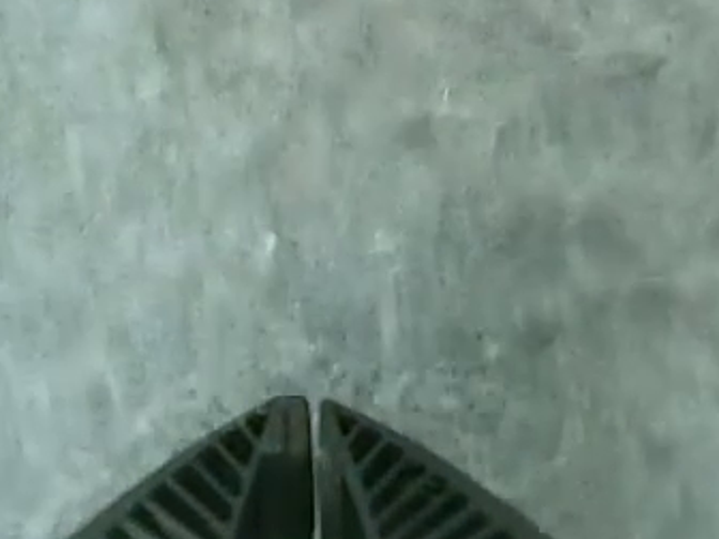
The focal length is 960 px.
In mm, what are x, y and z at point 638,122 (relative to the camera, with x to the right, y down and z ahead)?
(51, -27, 177)

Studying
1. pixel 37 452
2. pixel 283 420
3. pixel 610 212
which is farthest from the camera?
pixel 610 212

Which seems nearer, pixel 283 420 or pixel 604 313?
pixel 283 420

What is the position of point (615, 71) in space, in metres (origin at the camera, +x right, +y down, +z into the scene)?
(0.048, -0.037, 0.180)

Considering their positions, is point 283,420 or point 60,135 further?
point 60,135

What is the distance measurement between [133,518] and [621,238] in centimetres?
10.1

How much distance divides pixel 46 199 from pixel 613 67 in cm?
10.5

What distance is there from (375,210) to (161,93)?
43 millimetres

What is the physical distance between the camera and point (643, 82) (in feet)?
0.59

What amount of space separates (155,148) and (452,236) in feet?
0.17

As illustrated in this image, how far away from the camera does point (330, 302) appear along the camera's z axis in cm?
16.1

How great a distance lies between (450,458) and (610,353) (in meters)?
0.03

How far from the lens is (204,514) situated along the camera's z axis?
0.11m

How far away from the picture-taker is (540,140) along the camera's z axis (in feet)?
0.57

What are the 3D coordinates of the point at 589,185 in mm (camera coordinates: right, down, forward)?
(41, -15, 172)

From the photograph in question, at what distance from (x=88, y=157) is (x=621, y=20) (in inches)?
4.00

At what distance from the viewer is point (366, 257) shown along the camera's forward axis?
16.4cm

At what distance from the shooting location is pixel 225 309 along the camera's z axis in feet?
0.52

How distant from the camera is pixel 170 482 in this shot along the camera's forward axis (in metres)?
0.11

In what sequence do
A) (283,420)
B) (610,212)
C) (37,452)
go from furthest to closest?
(610,212) → (37,452) → (283,420)

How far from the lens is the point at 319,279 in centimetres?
16.2

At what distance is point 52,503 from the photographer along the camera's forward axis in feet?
0.49

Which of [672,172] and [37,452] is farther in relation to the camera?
[672,172]
